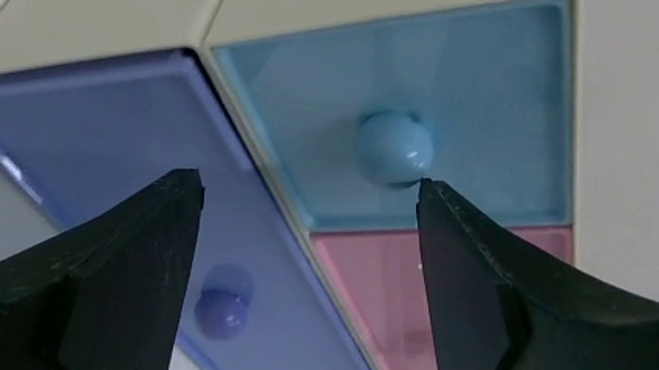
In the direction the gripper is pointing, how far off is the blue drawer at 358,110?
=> 1.1 cm.
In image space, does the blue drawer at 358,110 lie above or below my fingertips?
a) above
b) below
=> a) above
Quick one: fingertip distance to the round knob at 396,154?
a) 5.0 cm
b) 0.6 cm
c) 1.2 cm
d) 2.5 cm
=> d) 2.5 cm
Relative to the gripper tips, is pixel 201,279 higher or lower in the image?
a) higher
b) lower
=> b) lower
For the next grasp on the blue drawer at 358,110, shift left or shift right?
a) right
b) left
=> a) right
